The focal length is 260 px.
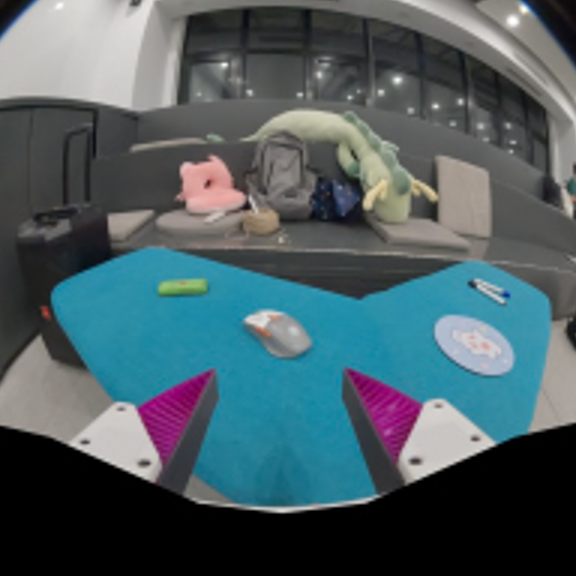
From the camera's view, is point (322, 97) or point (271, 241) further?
point (322, 97)

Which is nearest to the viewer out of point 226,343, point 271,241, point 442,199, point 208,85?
point 226,343

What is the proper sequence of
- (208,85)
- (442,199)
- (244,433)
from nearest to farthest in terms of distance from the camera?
(244,433) < (442,199) < (208,85)

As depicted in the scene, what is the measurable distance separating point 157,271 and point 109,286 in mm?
145

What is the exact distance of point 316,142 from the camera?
1225 millimetres

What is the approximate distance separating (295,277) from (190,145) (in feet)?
3.116

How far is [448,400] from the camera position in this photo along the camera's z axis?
0.300 metres

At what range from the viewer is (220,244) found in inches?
34.85

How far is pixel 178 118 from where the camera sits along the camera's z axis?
157.6cm

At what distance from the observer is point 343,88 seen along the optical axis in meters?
2.205

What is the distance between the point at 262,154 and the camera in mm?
1107

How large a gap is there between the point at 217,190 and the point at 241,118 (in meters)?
0.873

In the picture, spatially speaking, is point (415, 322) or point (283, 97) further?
point (283, 97)

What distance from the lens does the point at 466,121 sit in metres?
2.233

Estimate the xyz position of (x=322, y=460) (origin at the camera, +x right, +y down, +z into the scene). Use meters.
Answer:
(0.038, 0.189, 0.239)

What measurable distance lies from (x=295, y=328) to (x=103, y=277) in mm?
567

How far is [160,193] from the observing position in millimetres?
1286

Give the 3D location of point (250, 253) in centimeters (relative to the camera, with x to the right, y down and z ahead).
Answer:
(-12.5, -11.5, 87.0)

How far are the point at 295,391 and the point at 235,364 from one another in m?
0.100

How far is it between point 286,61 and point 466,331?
3.030m

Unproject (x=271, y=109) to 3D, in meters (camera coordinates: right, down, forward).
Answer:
(-0.115, -1.305, 1.603)

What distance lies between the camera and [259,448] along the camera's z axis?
9.90 inches

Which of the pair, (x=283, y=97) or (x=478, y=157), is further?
(x=283, y=97)
